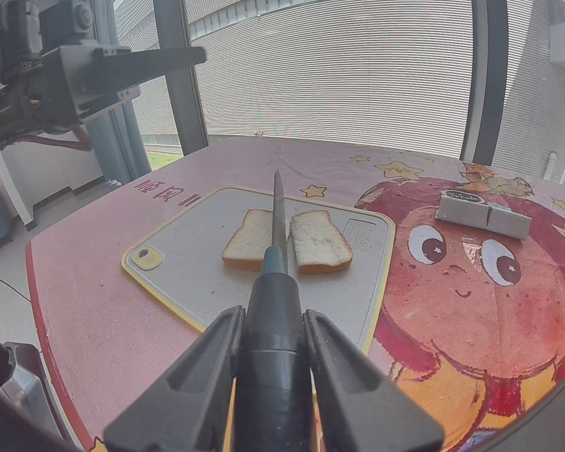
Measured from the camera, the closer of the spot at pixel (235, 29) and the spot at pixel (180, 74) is the spot at pixel (235, 29).
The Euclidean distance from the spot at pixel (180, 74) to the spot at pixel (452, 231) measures 145.7 cm.
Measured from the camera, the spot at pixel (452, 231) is 21.4 cm away.
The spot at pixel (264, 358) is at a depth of 6.7 cm.
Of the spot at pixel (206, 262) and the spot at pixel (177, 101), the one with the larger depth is the spot at pixel (177, 101).
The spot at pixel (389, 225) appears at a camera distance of 23.0 cm.
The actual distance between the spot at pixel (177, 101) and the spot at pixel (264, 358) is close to 144.8 cm.
